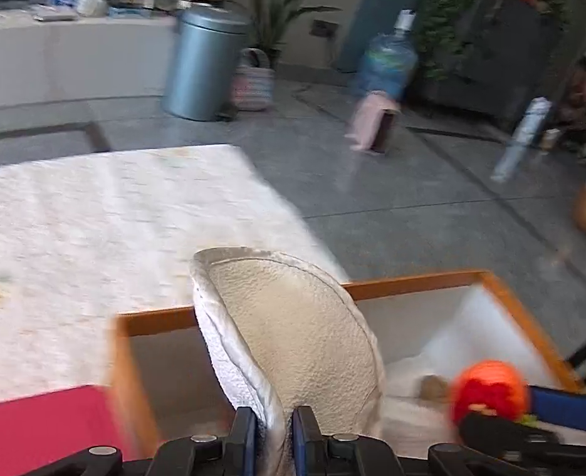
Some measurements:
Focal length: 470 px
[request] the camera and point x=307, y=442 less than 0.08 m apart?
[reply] Nope
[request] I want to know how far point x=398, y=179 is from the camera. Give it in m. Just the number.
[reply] 1.81
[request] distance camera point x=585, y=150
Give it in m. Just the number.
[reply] 4.10
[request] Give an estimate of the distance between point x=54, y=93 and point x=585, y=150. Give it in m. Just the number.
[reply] 4.66
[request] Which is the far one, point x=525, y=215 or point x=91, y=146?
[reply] point x=525, y=215
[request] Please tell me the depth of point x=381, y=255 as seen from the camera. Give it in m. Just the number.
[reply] 1.34
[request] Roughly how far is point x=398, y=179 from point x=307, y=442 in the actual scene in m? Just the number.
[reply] 1.78
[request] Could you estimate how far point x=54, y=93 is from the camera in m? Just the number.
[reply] 1.46
